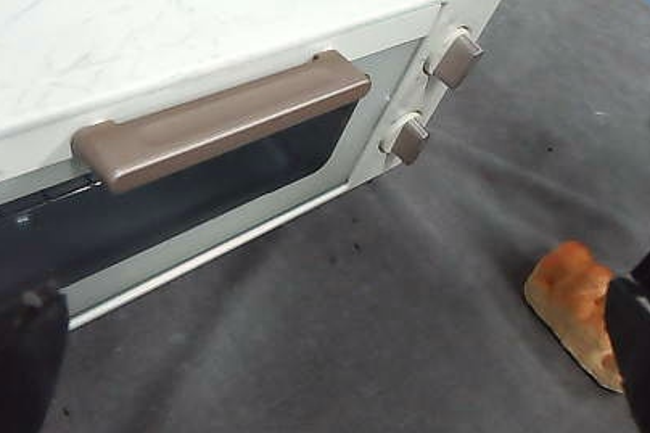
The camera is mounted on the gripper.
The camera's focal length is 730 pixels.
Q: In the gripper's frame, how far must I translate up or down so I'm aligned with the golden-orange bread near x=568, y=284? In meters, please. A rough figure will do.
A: 0.21 m down
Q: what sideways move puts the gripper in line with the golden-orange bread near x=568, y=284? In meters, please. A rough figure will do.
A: 0.16 m right
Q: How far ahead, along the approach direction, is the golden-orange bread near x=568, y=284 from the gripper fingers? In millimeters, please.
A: roughly 335 mm
